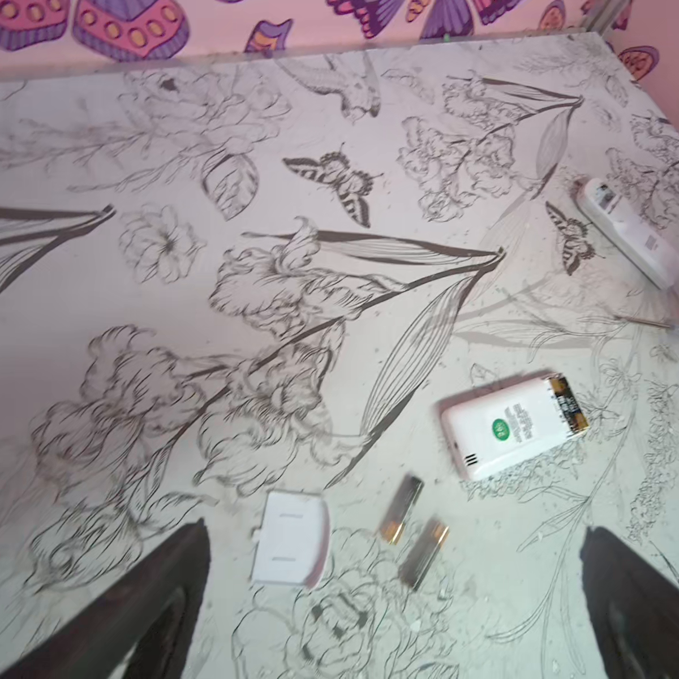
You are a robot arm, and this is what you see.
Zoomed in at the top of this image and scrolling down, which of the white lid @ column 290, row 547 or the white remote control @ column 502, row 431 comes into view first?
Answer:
the white remote control
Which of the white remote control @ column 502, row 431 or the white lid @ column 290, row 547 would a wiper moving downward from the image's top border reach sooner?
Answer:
the white remote control
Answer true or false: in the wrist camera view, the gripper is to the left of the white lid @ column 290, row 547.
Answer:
false
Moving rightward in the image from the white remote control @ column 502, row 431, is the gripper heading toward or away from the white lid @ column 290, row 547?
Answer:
away from
